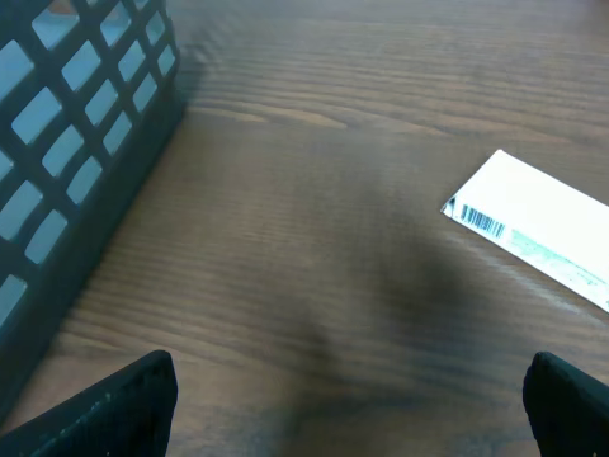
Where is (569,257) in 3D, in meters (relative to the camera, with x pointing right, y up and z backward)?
(0.135, -0.015, -0.197)

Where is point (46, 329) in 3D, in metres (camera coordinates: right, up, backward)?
(-0.133, -0.052, -0.226)

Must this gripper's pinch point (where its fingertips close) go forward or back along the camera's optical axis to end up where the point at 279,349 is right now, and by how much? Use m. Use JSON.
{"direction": "forward", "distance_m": 0.121}

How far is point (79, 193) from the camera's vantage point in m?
0.23

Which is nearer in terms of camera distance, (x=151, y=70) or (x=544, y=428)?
(x=544, y=428)

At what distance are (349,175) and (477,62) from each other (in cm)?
15.5

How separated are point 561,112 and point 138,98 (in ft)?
0.94

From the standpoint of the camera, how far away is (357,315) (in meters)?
0.22

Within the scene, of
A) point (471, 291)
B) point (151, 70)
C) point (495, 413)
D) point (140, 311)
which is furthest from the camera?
point (151, 70)

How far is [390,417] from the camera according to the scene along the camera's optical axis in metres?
0.19

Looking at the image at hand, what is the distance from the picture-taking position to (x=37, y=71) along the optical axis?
0.612ft

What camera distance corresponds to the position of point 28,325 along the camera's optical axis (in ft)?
0.69

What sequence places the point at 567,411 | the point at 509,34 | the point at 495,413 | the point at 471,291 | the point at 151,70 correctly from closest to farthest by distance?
the point at 567,411, the point at 495,413, the point at 471,291, the point at 151,70, the point at 509,34

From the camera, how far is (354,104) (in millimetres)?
308

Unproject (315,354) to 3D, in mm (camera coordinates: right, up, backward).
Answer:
(6, -65, -211)

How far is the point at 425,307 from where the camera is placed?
0.22 meters

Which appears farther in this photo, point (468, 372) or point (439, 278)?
point (439, 278)

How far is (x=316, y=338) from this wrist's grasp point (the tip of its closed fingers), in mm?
123

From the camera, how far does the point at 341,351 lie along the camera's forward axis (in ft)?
0.69

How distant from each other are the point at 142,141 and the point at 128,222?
0.172 ft

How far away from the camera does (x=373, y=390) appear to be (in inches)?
7.79

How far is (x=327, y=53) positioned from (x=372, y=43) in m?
0.04

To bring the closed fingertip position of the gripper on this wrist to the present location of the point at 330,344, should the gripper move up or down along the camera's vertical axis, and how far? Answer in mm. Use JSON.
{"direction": "down", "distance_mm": 26}

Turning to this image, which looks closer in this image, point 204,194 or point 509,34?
point 204,194

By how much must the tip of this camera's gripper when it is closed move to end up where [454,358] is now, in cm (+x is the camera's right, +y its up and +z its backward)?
(6.7, -3.2, -10.5)

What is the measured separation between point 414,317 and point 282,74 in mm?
225

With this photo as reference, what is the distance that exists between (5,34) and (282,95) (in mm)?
183
